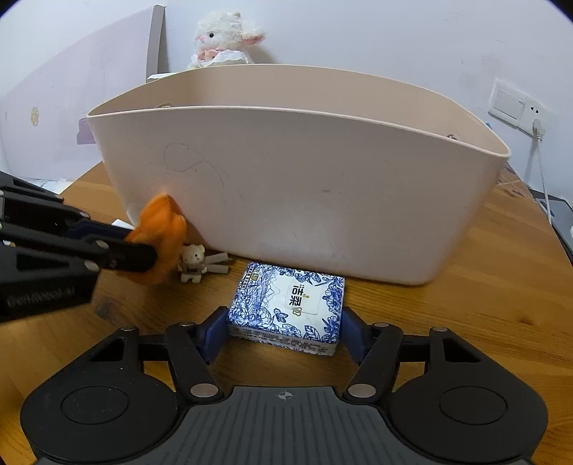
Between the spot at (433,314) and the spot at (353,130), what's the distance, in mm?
Somewhere around 139 mm.
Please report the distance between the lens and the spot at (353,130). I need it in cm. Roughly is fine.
Roughly 10 cm.
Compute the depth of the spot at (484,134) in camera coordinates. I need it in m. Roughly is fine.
Approximately 0.13 m.
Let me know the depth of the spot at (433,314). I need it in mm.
Estimated at 166 mm.
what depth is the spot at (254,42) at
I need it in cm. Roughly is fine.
Roughly 39 cm.
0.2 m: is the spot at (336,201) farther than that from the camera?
no
